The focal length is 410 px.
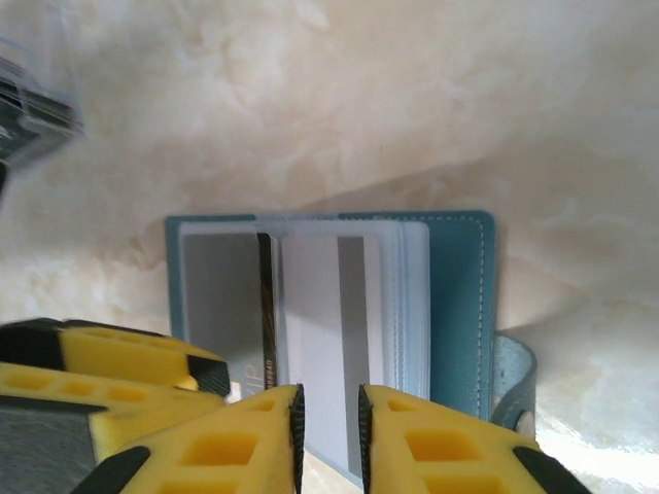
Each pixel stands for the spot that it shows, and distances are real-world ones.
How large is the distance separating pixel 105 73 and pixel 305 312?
192mm

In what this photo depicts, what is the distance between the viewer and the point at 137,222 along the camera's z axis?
23.1cm

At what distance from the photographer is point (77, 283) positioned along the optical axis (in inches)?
10.61

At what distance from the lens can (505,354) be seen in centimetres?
13.4

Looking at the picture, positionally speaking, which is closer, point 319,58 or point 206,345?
point 319,58

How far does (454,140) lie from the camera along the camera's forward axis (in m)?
0.138

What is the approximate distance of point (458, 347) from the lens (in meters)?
0.139

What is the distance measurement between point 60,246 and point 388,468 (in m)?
0.295

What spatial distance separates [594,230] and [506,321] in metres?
0.039

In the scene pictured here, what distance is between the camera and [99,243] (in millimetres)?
253

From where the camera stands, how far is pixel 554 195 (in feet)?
0.406

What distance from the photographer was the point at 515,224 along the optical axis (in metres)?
0.130

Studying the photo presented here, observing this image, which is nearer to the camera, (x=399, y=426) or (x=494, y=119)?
(x=399, y=426)

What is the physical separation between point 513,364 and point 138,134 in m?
0.215

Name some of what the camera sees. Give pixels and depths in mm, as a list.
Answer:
- open card holder (458, 298): 137 mm
- credit cards (327, 309): 148 mm

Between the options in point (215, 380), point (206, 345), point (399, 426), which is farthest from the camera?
point (206, 345)

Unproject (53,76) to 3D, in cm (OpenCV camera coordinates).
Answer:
(-18.1, -11.4, 26.2)

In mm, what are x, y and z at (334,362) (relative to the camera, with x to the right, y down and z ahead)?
(2, 41, 150)
